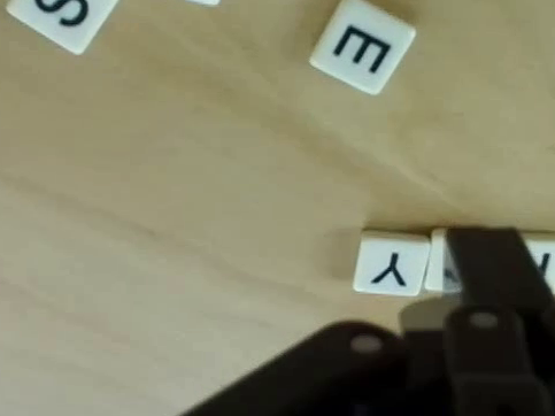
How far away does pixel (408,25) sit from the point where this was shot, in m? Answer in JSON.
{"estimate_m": 0.188}
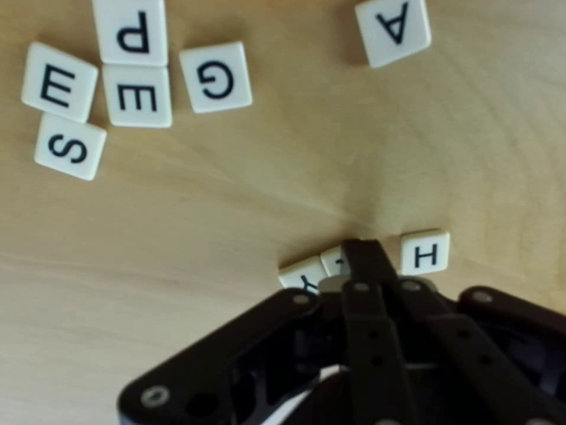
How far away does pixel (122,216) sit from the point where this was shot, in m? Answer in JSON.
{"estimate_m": 0.159}
